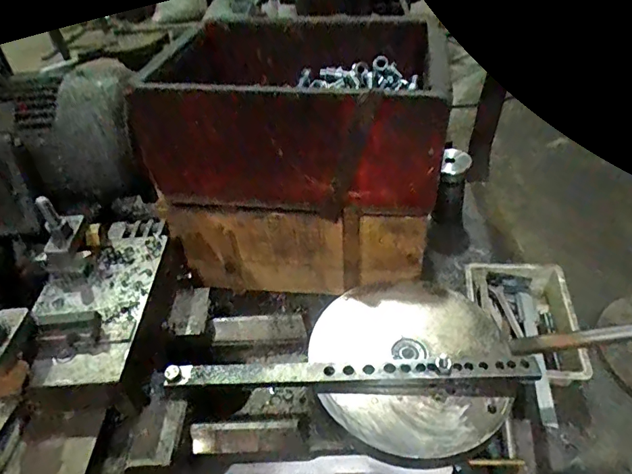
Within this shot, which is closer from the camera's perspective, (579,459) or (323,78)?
(579,459)

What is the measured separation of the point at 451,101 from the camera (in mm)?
762

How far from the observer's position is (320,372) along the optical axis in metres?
0.41

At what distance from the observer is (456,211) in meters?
0.77

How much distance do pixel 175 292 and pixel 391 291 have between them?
23.6 centimetres

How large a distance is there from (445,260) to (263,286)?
11.69 inches

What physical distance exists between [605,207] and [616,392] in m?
0.90

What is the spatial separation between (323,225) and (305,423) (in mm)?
266

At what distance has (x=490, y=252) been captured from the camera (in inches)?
29.03

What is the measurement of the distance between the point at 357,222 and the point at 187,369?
0.872 feet

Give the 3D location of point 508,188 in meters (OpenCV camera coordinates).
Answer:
(0.907, -0.231, 2.149)

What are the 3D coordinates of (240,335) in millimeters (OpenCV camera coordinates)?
(-82, 108, 499)

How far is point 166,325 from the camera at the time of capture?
470 mm

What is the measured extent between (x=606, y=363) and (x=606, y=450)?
1021 mm

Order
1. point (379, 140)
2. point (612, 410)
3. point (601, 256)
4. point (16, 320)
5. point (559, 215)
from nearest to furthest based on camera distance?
point (16, 320), point (379, 140), point (612, 410), point (601, 256), point (559, 215)

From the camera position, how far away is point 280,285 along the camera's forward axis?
0.69 m

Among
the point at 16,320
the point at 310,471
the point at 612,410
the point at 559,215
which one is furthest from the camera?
the point at 559,215

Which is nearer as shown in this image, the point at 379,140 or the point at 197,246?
the point at 379,140

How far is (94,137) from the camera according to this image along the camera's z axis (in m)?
0.67

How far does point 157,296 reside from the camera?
18.35 inches

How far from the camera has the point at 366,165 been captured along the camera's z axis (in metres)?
0.54

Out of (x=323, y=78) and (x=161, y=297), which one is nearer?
(x=161, y=297)

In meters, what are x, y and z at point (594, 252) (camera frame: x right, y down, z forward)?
(1.045, 0.060, 1.708)
